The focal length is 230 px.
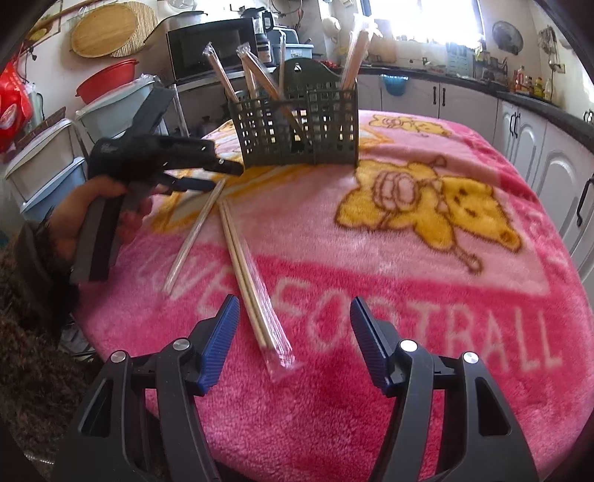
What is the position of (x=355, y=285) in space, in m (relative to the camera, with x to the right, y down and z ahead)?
(0.041, 0.028, 0.148)

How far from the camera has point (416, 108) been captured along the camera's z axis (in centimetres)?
113.7

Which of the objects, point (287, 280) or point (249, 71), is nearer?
point (287, 280)

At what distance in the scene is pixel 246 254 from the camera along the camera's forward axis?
184 millimetres

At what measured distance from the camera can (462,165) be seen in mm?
252

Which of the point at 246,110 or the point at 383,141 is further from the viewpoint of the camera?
the point at 383,141

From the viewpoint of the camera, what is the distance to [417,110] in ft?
3.759

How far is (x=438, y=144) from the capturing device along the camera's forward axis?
0.341 metres

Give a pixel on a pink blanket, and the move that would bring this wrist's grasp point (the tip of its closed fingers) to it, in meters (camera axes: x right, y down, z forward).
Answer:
(408,296), offset (0.074, -0.002, 0.005)

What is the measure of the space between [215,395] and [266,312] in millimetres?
63

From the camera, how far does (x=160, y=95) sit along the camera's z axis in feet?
0.563

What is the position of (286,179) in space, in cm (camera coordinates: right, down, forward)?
(-1.1, -8.2, 28.2)

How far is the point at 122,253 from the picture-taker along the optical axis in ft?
0.722

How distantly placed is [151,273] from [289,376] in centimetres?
16.2

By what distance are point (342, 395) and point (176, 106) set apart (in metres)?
0.988

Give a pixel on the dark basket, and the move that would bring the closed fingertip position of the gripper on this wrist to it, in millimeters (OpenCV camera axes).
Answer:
(297, 125), offset (2, -194, 146)

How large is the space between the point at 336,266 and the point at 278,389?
0.310 feet

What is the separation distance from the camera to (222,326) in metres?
0.093

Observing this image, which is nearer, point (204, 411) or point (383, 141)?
point (204, 411)
